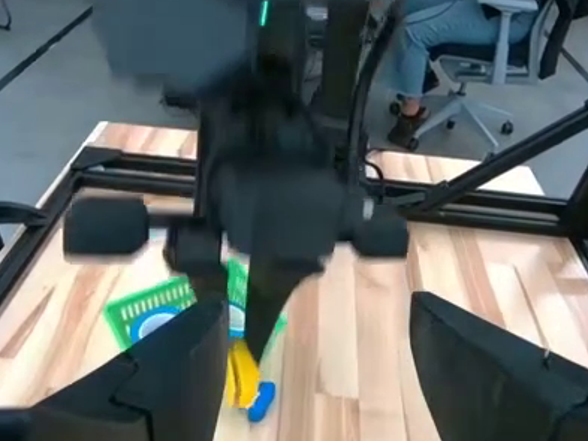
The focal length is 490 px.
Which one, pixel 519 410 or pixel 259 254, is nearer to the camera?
pixel 519 410

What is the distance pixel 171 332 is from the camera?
8.1cm

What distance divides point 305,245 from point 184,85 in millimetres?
84

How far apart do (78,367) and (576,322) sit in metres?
0.572

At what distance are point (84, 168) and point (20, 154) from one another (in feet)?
5.821

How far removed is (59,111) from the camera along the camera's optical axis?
8.259 ft

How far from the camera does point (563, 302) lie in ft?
2.015

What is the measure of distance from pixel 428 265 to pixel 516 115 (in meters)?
2.531

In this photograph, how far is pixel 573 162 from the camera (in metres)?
2.395

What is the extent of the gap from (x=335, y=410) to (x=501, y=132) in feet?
8.248

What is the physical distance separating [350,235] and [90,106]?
263.6cm

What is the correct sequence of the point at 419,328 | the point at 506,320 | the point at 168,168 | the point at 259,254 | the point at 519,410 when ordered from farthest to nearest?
the point at 168,168 > the point at 506,320 > the point at 259,254 > the point at 419,328 > the point at 519,410

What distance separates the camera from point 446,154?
2.433m

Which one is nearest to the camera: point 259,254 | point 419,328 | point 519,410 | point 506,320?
point 519,410

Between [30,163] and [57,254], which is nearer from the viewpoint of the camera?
[57,254]

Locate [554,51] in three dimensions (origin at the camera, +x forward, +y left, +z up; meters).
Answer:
(2.222, -1.175, 0.763)

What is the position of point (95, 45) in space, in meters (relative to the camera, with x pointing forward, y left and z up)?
(3.206, 1.334, 1.173)

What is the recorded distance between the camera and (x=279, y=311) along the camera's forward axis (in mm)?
281

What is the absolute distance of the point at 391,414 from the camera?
0.474 meters

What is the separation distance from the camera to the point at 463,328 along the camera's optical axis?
8.6cm

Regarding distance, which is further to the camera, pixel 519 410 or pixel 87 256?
pixel 87 256

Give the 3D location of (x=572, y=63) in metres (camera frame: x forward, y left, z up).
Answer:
(3.586, -2.026, 1.144)

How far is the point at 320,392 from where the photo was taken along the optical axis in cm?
48.5
